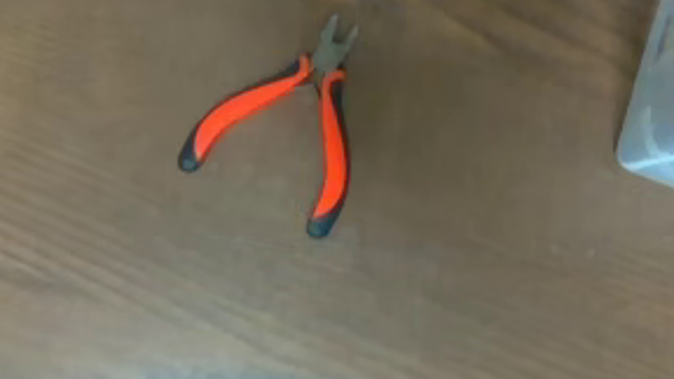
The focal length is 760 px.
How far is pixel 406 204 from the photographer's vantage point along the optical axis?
378mm

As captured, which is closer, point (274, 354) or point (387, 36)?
point (274, 354)

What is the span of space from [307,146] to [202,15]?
0.283 feet

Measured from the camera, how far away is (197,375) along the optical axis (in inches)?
14.20

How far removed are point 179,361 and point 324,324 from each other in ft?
0.237

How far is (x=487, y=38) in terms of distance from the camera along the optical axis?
0.392 metres

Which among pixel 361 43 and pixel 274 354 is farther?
pixel 361 43

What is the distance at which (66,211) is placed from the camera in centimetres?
36.9

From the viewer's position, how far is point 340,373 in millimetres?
365

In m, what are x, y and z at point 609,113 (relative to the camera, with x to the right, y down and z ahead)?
(0.137, -0.038, 0.391)

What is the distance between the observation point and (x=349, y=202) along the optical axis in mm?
376

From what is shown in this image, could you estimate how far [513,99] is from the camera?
0.388 meters

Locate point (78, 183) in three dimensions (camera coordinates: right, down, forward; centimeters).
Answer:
(-12.8, -0.3, 37.1)

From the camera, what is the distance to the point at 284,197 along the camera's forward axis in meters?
0.375

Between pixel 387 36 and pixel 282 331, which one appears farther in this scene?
pixel 387 36

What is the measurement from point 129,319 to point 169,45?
0.453 feet

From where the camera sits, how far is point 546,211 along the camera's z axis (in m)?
0.381

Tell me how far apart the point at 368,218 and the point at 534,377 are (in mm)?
111

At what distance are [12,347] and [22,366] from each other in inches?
0.40

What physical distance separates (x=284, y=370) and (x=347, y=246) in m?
0.067

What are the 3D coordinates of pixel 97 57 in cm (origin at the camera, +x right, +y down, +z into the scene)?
(-12.2, -6.7, 38.0)
